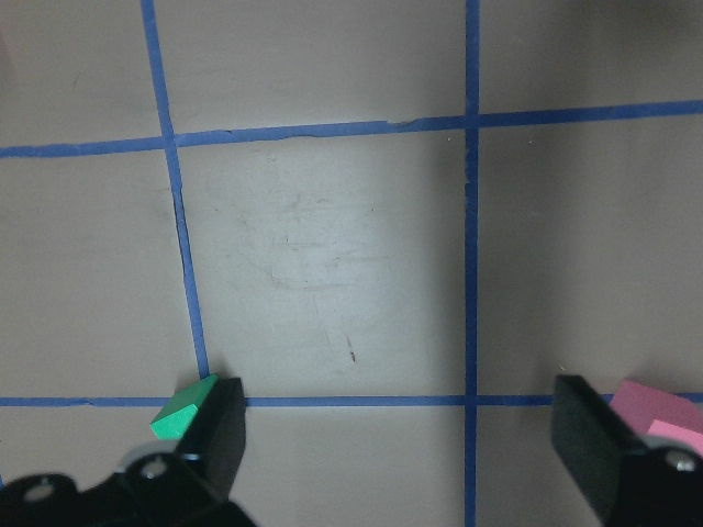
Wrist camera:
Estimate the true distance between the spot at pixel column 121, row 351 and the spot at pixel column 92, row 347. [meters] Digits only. 0.028
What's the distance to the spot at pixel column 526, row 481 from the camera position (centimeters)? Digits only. 47.0
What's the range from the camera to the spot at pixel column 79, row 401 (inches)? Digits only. 19.3
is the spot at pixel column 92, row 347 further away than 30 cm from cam Yes
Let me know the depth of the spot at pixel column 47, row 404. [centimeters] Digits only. 49.5
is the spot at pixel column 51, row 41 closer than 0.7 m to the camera Yes
